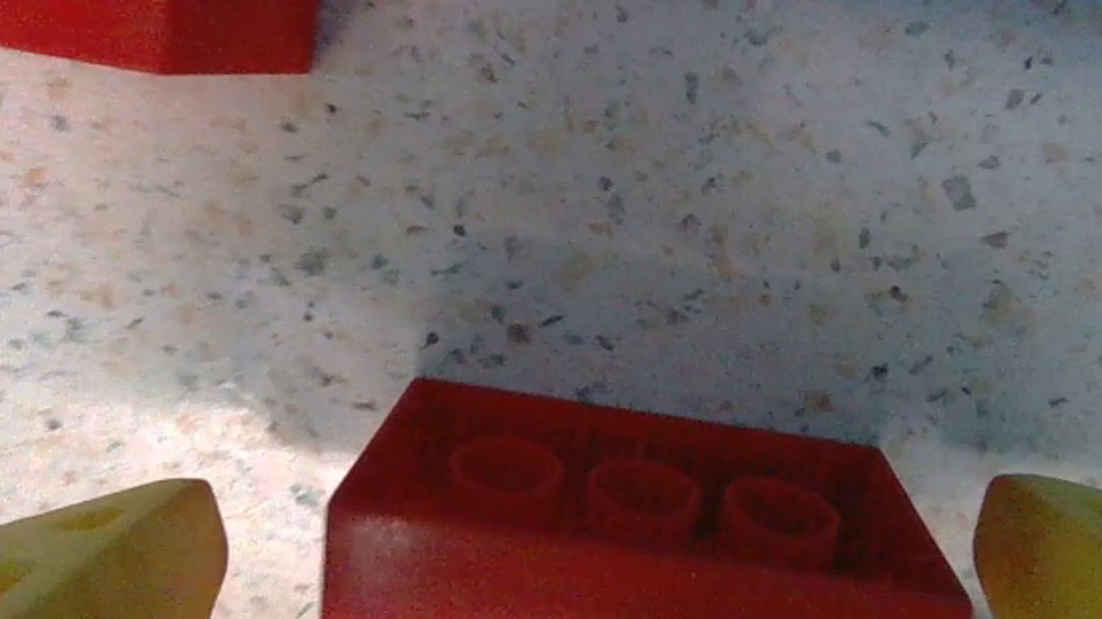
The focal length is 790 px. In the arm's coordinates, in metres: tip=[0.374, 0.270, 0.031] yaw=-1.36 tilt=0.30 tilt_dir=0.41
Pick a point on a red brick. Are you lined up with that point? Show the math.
Red brick: at (644, 541)
Going straight down, the gripper lands at: (597, 519)
Gap right in the picture ≈ 0.006 m
Gap up in the picture ≈ 0.005 m, after correcting for the viewing angle (in raw pixels, the point is below the landing spot)
Picture right, in the arm's axes = (cos(yaw), sin(yaw)) = (cos(-1.36), sin(-1.36)) = (0.209, -0.978)
Picture up, in the arm's axes = (-sin(yaw), cos(yaw)) = (0.978, 0.209)
Move = gap right × picture right + gap up × picture up = 0.006 × (0.209, -0.978) + 0.005 × (0.978, 0.209) = (0.006, -0.005) m
Target = tip + move = (0.374, 0.270) + (0.006, -0.005) = (0.380, 0.265) m
Length of the move = √(0.006² + (-0.005)²) = 0.008 m
Lined up (within 0.02 m)? 0.008 < 0.02, so yes
